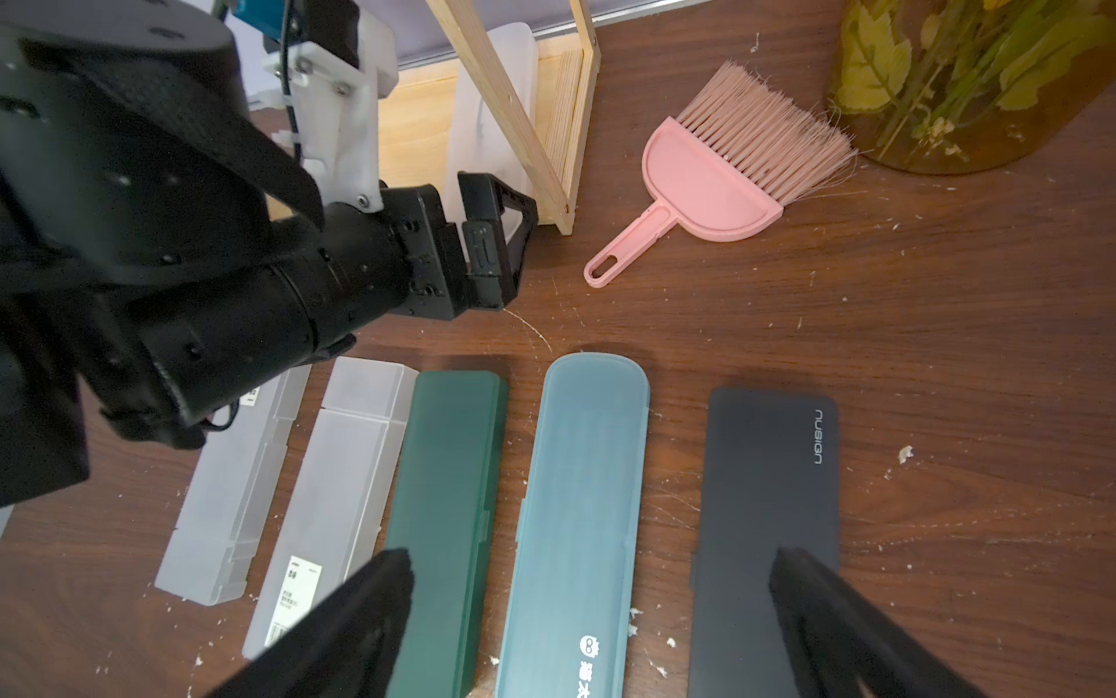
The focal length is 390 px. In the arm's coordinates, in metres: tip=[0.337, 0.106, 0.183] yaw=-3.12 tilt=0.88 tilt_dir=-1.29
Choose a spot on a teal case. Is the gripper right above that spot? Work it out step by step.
Teal case: at (564, 650)
Spot straight below the gripper: (654, 539)
Error right in the picture ≈ -0.055 m
Error up in the picture ≈ -0.056 m
Picture right, in the arm's axes = (cos(yaw), sin(yaw)) = (cos(-3.12), sin(-3.12)) = (-1.000, -0.022)
Picture up, in the arm's axes = (-sin(yaw), cos(yaw)) = (0.022, -1.000)
Move = error right × picture right + error up × picture up = -0.055 × (-1.000, -0.022) + (-0.056) × (0.022, -1.000) = (0.054, 0.057) m
Goal = tip + move = (0.337, 0.106) + (0.054, 0.057) = (0.391, 0.163) m
Distance to move = √(0.054² + 0.057²) = 0.079 m
Lined up (within 0.02 m)? 0.079 ≥ 0.02, so no
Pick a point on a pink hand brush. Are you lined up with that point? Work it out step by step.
Pink hand brush: at (746, 151)
Spot straight below the gripper: (654, 539)
Error right in the picture ≈ 0.089 m
Error up in the picture ≈ 0.256 m
Picture right, in the arm's axes = (cos(yaw), sin(yaw)) = (cos(-3.12), sin(-3.12)) = (-1.000, -0.022)
Picture up, in the arm's axes = (-sin(yaw), cos(yaw)) = (0.022, -1.000)
Move = error right × picture right + error up × picture up = 0.089 × (-1.000, -0.022) + 0.256 × (0.022, -1.000) = (-0.083, -0.258) m
Goal = tip + move = (0.337, 0.106) + (-0.083, -0.258) = (0.254, -0.152) m
Distance to move = √((-0.083)² + (-0.258)²) = 0.271 m
Lined up (within 0.02 m)? 0.271 ≥ 0.02, so no
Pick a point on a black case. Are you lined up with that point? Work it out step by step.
Black case: at (773, 437)
Spot straight below the gripper: (654, 539)
Error right in the picture ≈ 0.072 m
Error up in the picture ≈ 0.052 m
Picture right, in the arm's axes = (cos(yaw), sin(yaw)) = (cos(-3.12), sin(-3.12)) = (-1.000, -0.022)
Picture up, in the arm's axes = (-sin(yaw), cos(yaw)) = (0.022, -1.000)
Move = error right × picture right + error up × picture up = 0.072 × (-1.000, -0.022) + 0.052 × (0.022, -1.000) = (-0.071, -0.054) m
Goal = tip + move = (0.337, 0.106) + (-0.071, -0.054) = (0.266, 0.052) m
Distance to move = √((-0.071)² + (-0.054)²) = 0.089 m
Lined up (within 0.02 m)? 0.089 ≥ 0.02, so no
